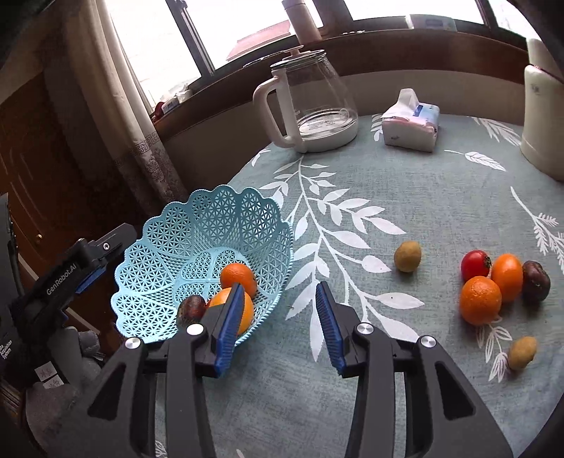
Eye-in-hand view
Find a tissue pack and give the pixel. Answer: column 412, row 123
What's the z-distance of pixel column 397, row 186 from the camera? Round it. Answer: Roughly 10 inches
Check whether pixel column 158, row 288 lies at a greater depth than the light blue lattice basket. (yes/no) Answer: No
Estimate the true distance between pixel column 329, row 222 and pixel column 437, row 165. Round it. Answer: Roughly 7 inches
